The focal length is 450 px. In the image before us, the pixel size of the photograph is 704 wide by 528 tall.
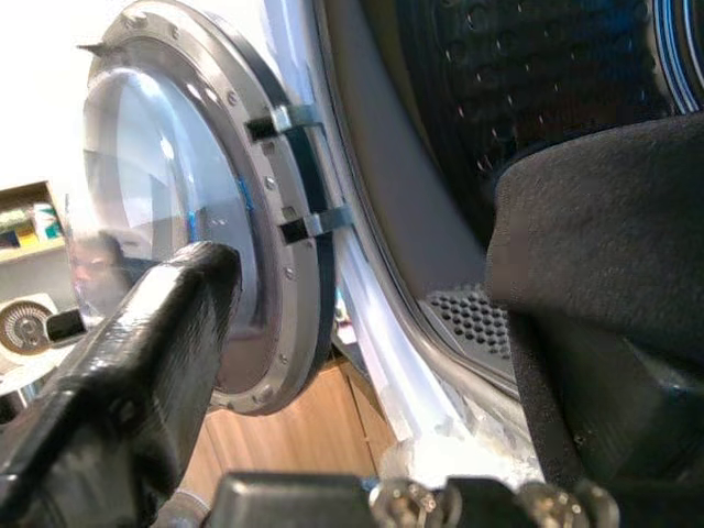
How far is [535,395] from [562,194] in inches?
1.84

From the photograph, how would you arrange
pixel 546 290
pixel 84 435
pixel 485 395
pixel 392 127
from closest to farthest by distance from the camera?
pixel 84 435 < pixel 546 290 < pixel 485 395 < pixel 392 127

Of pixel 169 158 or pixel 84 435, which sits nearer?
pixel 84 435

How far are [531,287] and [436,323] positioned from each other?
211 mm

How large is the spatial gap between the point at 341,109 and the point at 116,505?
0.285 meters

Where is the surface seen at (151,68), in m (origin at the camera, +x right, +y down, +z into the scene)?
(-0.168, -0.158, 0.369)

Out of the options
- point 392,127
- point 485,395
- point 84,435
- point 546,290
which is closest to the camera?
point 84,435

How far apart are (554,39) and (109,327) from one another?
1.786 feet

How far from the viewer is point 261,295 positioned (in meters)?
0.372

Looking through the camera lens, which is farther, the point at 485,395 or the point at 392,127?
the point at 392,127

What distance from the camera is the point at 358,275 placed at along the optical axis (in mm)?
351

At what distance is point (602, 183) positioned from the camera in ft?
0.237

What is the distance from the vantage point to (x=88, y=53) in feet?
1.301

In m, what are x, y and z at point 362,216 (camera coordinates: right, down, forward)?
(0.007, -0.030, 0.315)

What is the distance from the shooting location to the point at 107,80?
392 millimetres

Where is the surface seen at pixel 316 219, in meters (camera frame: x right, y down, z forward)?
(-0.027, -0.029, 0.330)

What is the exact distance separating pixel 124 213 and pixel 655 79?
602 millimetres

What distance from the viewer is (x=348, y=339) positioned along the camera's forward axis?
381mm

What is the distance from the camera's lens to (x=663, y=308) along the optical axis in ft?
0.205

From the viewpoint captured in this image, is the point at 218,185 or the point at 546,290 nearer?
the point at 546,290

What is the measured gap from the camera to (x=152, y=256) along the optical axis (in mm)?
400

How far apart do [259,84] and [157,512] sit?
0.294 m

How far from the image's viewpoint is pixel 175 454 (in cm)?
6.7
